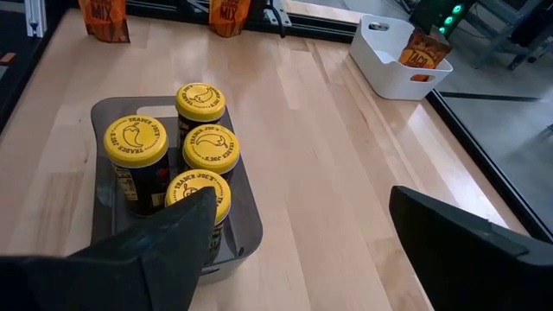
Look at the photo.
Question: The yellow-lidded brown jar at (135, 136) lands on which side, right or left, if the image is flipped side-to-side?
Answer: right

Question: Which direction, left or right, do you sweep the yellow-lidded spice jar at (212, 146) to get it closer to the gripper, as the camera sees it?
Answer: right

